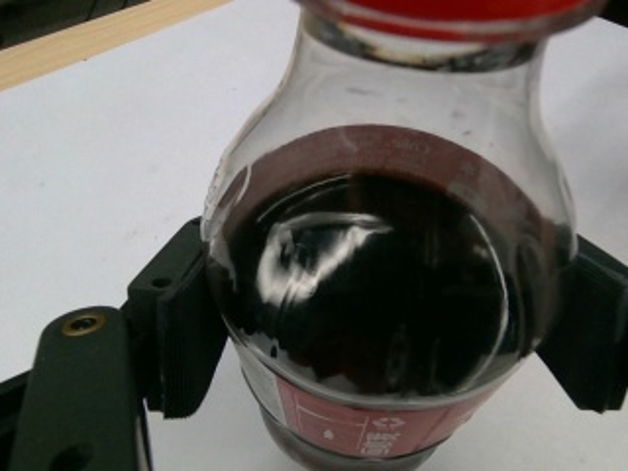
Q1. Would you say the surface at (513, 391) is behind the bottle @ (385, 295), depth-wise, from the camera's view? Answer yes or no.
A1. Yes

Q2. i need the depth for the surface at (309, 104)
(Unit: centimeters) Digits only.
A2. 6.6

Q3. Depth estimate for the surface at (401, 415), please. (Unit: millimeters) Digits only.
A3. 70

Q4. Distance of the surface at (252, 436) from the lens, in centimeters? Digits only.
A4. 17.9

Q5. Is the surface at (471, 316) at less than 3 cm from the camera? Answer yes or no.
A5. No

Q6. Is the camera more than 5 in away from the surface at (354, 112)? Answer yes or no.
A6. No

